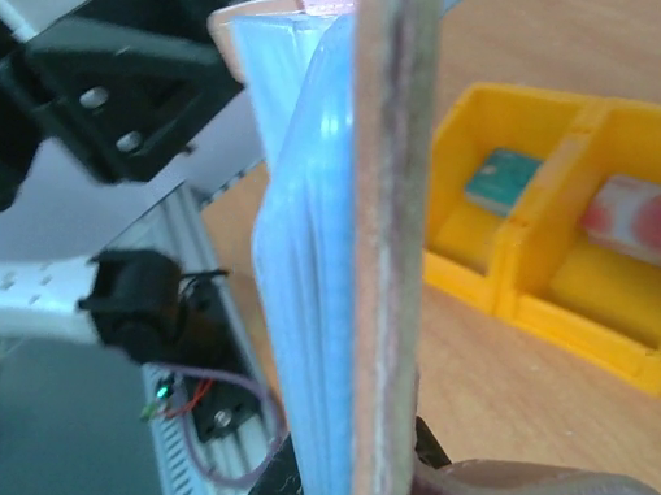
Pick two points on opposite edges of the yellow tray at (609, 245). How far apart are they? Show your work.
Actual span ~ 18.6 cm
Edges: (595, 361), (628, 102)
Apparent span = sqrt((628 - 595)**2 + (361 - 102)**2) = 261 px
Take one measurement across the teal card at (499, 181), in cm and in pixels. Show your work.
Actual span ~ 5.9 cm
Edges: (483, 207), (517, 153)
Apparent span = sqrt((517 - 483)**2 + (207 - 153)**2) = 64 px
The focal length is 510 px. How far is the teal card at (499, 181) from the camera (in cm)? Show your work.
Depth = focal length * actual span / apparent span = 510 * 5.9 / 64 = 47.0 cm
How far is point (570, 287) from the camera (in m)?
0.394
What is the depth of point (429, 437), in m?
0.081
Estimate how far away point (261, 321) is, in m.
0.536
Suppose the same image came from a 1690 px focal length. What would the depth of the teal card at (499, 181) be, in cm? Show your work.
Depth = focal length * actual span / apparent span = 1690 * 5.9 / 64 = 155.8 cm
